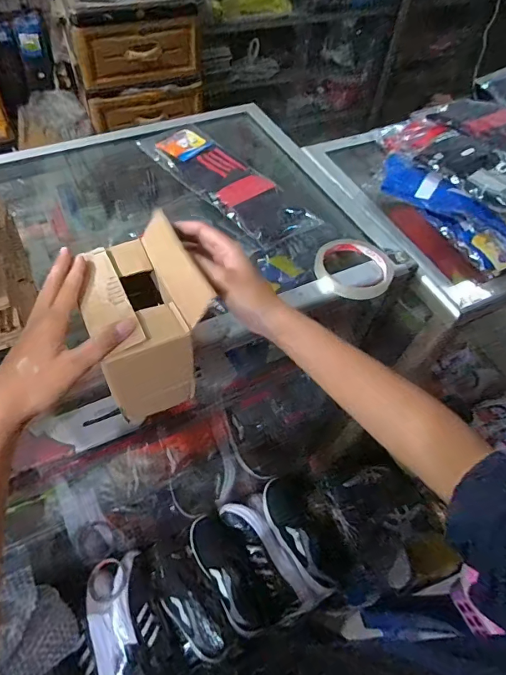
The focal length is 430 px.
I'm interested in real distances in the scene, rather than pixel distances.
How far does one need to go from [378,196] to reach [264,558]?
83.8 centimetres

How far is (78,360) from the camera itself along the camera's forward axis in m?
0.33

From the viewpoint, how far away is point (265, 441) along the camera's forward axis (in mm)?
1175

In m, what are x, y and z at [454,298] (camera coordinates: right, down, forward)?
(0.249, -0.050, 0.553)

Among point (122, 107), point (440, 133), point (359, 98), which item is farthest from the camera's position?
point (359, 98)

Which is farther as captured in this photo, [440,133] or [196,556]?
[196,556]

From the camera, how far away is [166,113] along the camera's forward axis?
1.53 meters

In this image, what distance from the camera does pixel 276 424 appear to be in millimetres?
1181

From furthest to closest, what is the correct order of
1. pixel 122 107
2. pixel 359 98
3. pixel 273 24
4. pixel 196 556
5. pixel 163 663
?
pixel 359 98 > pixel 273 24 > pixel 122 107 > pixel 196 556 > pixel 163 663

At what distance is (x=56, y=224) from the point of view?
1.81m

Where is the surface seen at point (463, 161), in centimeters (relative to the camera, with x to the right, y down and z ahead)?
(28.2, -24.0, 58.9)

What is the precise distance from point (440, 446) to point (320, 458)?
2.595ft

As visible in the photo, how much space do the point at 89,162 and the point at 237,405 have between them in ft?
4.02

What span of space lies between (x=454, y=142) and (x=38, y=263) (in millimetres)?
1880

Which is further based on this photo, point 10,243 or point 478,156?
point 478,156

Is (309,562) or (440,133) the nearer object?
(440,133)

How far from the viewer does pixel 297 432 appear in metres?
1.17

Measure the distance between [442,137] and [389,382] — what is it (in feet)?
1.42

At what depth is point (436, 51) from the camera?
216.8 centimetres

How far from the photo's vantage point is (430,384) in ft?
4.63

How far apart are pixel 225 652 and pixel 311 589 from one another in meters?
0.23

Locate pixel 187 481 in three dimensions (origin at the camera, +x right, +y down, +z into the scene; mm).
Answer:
(-170, 363, 1114)

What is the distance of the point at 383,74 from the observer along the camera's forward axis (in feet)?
6.75
